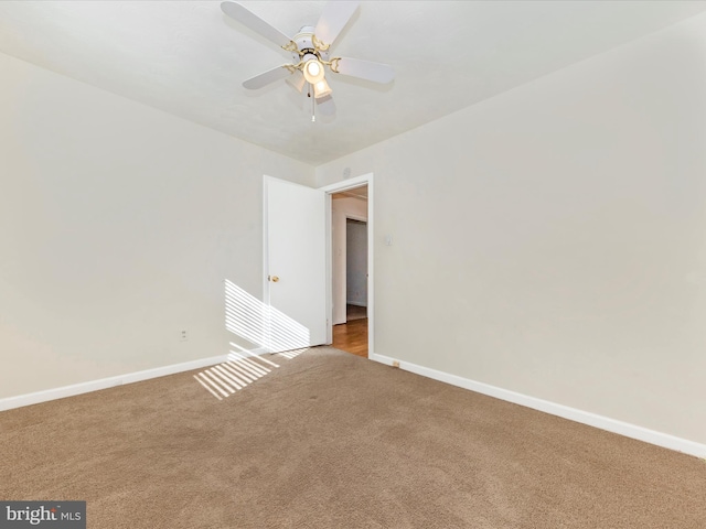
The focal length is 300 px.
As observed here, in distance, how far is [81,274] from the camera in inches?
99.1

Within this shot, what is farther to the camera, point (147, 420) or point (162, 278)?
point (162, 278)

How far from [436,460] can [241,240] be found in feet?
9.60

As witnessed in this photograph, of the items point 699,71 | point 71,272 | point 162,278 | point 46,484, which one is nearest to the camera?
point 46,484

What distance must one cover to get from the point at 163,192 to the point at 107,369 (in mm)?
1693

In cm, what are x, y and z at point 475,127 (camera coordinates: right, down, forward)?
(110, -123, 270)

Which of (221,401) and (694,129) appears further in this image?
(221,401)

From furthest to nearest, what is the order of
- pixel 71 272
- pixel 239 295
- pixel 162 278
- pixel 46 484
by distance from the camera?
pixel 239 295
pixel 162 278
pixel 71 272
pixel 46 484

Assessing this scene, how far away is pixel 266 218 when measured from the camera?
3725mm

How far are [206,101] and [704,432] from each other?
427 centimetres

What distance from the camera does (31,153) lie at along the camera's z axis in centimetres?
232

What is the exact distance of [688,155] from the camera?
5.89 ft

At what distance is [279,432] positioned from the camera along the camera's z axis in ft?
6.46

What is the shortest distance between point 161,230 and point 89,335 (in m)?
1.07

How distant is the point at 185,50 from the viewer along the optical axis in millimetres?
2059

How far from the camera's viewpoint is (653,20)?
1.81 metres

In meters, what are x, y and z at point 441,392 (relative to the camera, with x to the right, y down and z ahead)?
(0.77, 1.12, 2.62)

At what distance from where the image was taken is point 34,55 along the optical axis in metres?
2.21

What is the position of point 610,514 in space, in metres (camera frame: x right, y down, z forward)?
(1.14, 1.10, 1.33)

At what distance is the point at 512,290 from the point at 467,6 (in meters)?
1.96

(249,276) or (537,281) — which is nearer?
(537,281)

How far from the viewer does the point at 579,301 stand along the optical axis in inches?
84.8

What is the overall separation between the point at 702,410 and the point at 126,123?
186 inches
